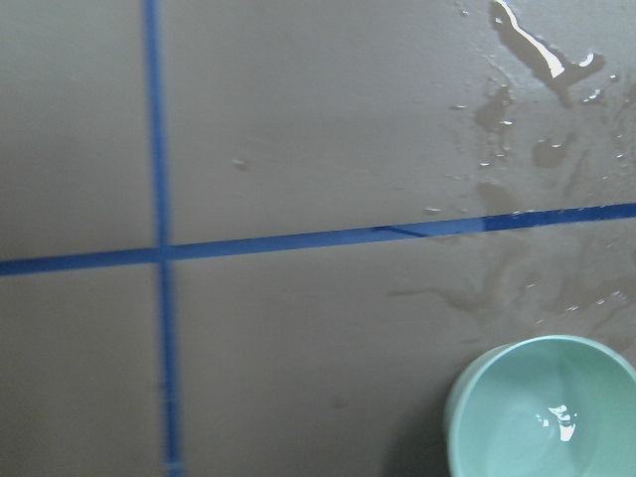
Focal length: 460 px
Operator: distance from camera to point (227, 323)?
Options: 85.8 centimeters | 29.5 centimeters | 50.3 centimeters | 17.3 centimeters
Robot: 29.5 centimeters
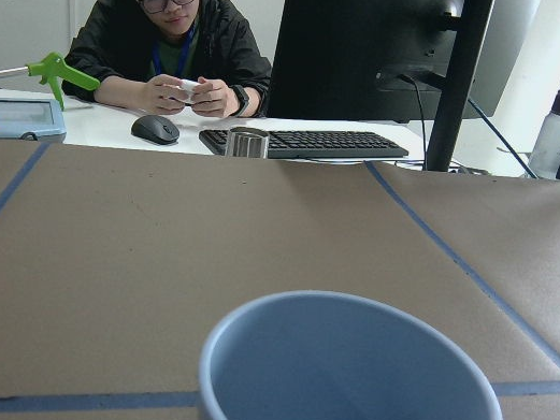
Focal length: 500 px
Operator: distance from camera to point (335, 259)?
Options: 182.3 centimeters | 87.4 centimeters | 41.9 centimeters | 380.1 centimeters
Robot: 41.9 centimeters
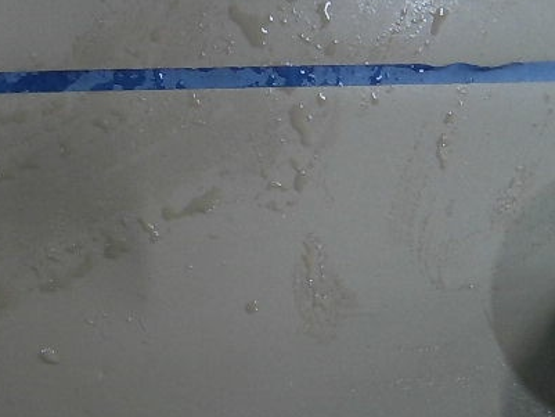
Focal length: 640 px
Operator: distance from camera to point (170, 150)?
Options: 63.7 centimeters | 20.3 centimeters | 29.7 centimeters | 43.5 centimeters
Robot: 29.7 centimeters
